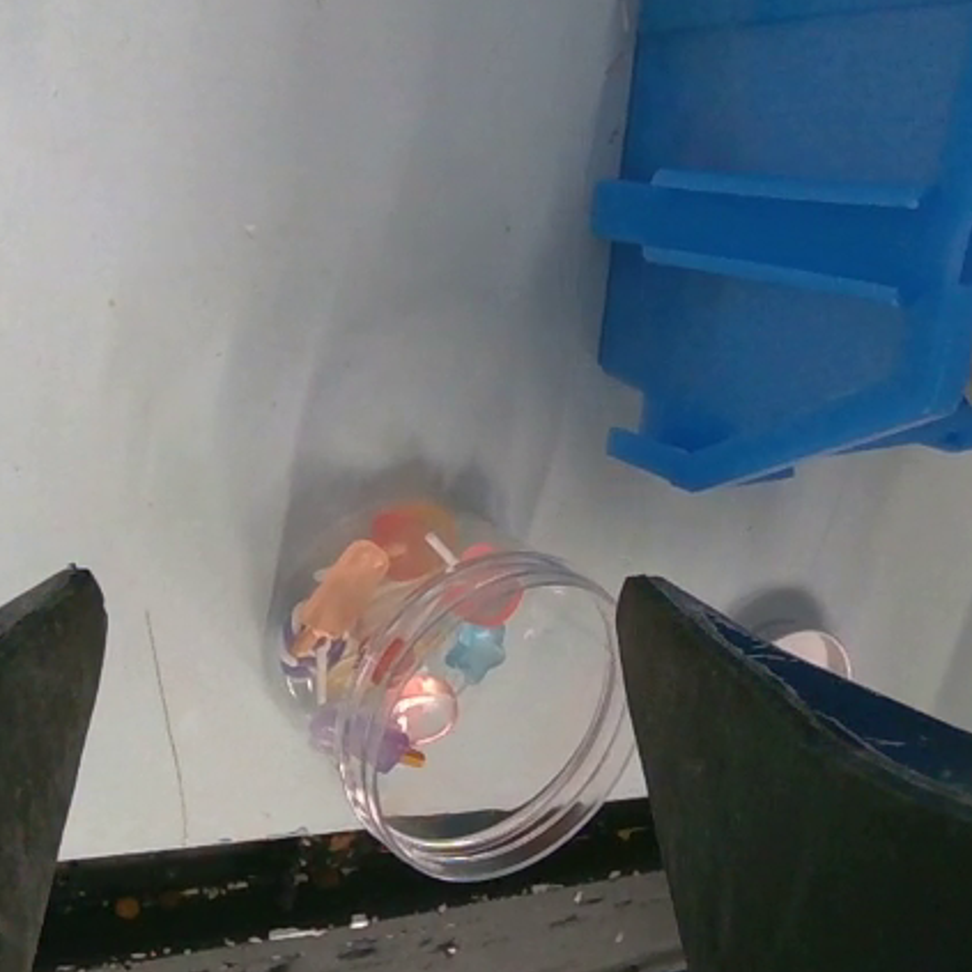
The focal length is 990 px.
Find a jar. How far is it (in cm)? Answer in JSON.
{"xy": [481, 777], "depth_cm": 32.8}
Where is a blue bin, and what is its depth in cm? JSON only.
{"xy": [839, 51], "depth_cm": 20.6}
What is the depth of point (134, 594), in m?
0.25
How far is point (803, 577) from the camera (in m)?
0.38
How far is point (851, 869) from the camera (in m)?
0.08
